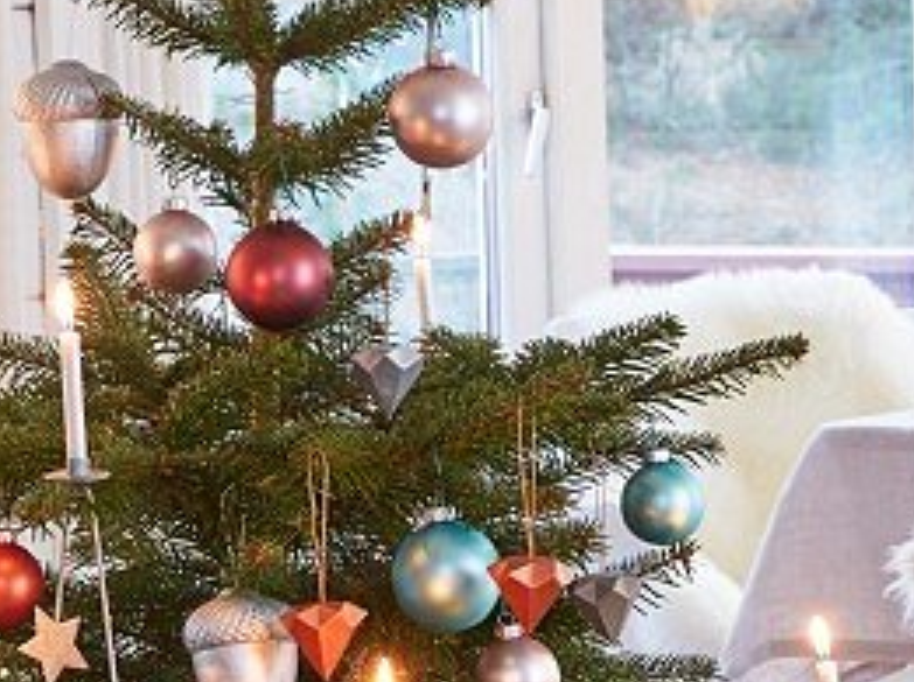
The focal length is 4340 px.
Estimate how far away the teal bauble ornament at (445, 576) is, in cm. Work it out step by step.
Edge pixels: (446, 514), (447, 637)
Real size ≈ 8.7 cm
Size in pixels = sqrt((447 - 446)^2 + (637 - 514)^2) = 123 px
Distance from the camera = focal length * real size / size in pixels = 4340 * 8.7 / 123 = 307.0 cm
